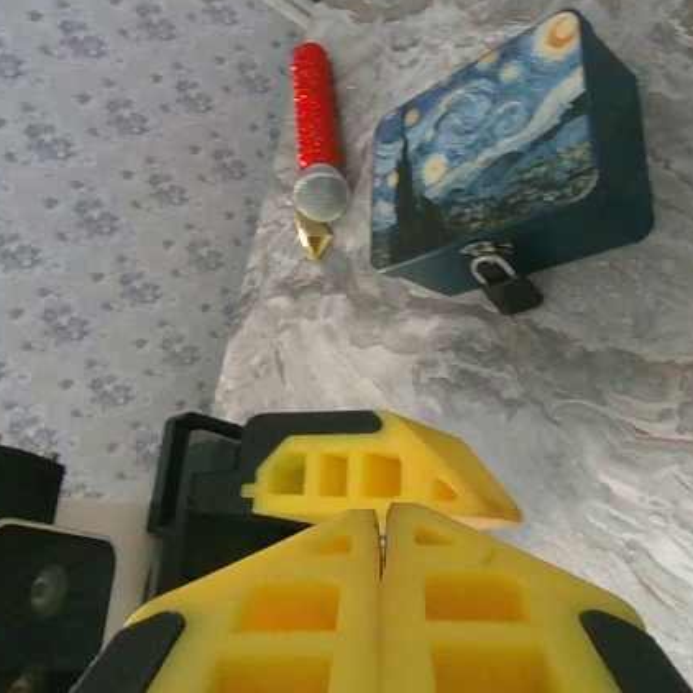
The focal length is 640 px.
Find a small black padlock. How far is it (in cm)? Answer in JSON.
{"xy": [513, 291], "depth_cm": 41.9}
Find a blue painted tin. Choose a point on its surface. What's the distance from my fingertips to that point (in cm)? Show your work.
Where the fingertips would meet: pixel (382, 541), depth ≈ 9.4 cm
Blue painted tin: pixel (504, 143), depth ≈ 38.4 cm
Ahead = object depth - fingertip depth = 38.4 - 9.4 = 29.0 cm
Right of the fingertips ≈ 7.6 cm
Down from the fingertips ≈ -12.8 cm
Total distance = √(ahead² + right² + down²) = √(29.0² + 7.6² + (-12.8)²) = 32.6 cm
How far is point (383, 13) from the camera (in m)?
0.662
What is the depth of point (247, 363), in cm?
67.4
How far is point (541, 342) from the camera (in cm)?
41.7
